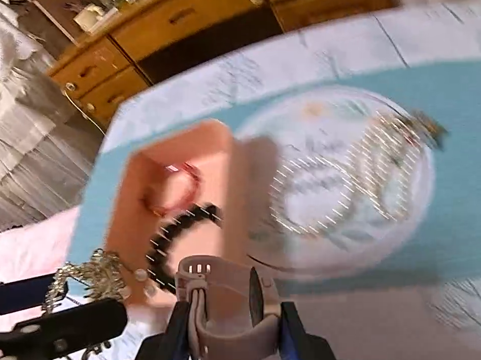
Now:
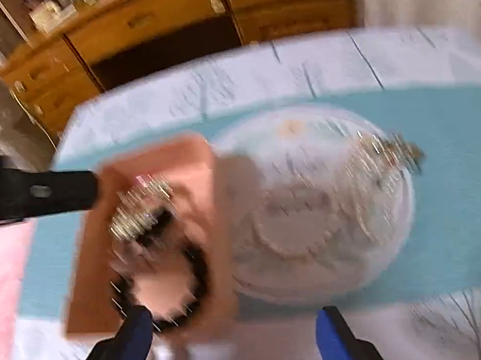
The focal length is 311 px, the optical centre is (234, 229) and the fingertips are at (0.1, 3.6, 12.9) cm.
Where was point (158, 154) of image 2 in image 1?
[181, 141]
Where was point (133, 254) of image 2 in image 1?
[158, 235]
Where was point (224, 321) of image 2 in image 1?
[233, 298]
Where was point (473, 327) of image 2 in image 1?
out of view
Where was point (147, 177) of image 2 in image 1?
[174, 162]
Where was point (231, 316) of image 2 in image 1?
[241, 293]
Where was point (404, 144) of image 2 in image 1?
[425, 121]
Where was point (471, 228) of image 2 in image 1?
out of view
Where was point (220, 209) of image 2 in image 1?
[237, 190]
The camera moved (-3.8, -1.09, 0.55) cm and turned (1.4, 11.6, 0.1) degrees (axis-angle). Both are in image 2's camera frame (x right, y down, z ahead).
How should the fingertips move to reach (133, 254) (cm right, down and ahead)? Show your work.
In image 1: (158, 235)
Lens distortion: small
Corrected for the turn = (158, 235) rotated by (-1.4, -11.6, -0.1) degrees = (87, 244)
Shift in x = 87 - 133 = -46 px
Pixels from centre = 87 - 234 = -147 px
Depth = (focal length · move right - pixels from centre · move ahead) / shift = (311 · (-3.8) - (-147) · 0.55) / (-46) = (-1181.8 - (-80.85)) / (-46) = -1100.95 / (-46) = 23.9 cm
Right of the camera ≈ -8.1 cm
Down from the camera ≈ 2.1 cm
Offset = (right, down, depth) - fingertips = (-8.1, 2.1, 23.9) - (0.1, 3.6, 12.9) = (-8.2, -1.5, 11.0) cm
Would closing now pinch that exact spot? no
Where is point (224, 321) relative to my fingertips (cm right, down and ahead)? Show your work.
In image 1: (233, 298)
Lens distortion: small
Corrected for the turn = (233, 298) rotated by (-1.4, -11.6, -0.1) degrees = (169, 308)
Shift in x = 169 - 224 = -55 px
Pixels from centre = 169 - 234 = -65 px
Depth = (focal length · move right - pixels from centre · move ahead) / shift = (311 · (-3.8) - (-65) · 0.55) / (-55) = (-1181.8 - (-35.75)) / (-55) = -1146.05 / (-55) = 20.8 cm
Right of the camera ≈ -0.7 cm
Down from the camera ≈ 6.4 cm
Offset = (right, down, depth) - fingertips = (-0.7, 6.4, 20.8) - (0.1, 3.6, 12.9) = (-0.8, 2.8, 7.9) cm
Would closing now pinch that exact spot? no
